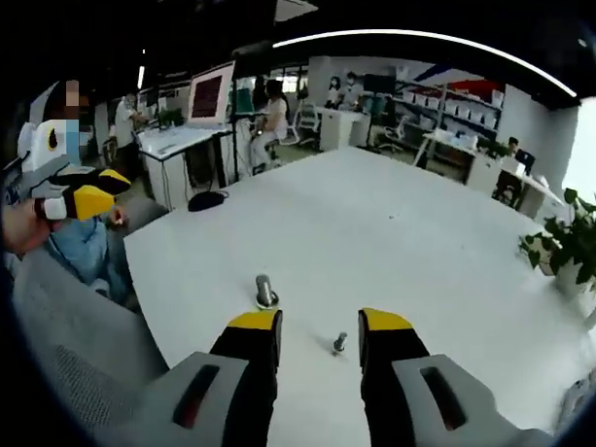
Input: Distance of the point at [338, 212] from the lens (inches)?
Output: roughly 21.4 inches
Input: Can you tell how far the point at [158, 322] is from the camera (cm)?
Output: roughly 26.2 centimetres
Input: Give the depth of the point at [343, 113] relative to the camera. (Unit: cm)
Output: roughly 324.2 centimetres
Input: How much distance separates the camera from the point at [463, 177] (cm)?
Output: roughly 298.9 centimetres
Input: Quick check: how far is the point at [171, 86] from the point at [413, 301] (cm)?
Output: roughly 594.0 centimetres
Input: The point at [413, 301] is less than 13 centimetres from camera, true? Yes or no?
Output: no
